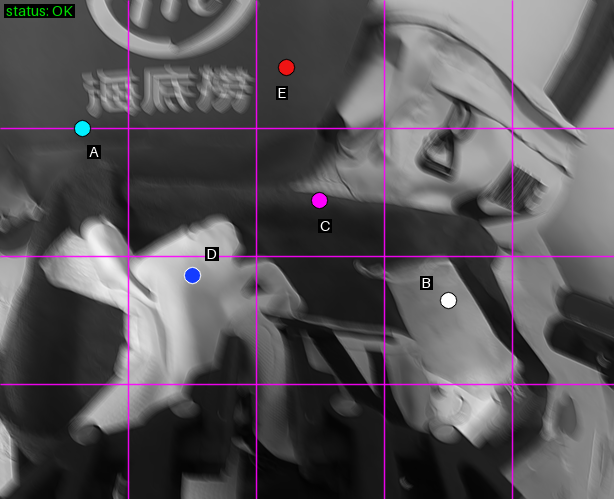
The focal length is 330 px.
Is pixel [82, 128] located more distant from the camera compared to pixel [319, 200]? no
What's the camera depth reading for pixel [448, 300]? about 8.5 inches
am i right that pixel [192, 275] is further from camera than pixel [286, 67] no
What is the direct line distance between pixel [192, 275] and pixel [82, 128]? about 4.8 inches
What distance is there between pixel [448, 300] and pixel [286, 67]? about 7.3 inches
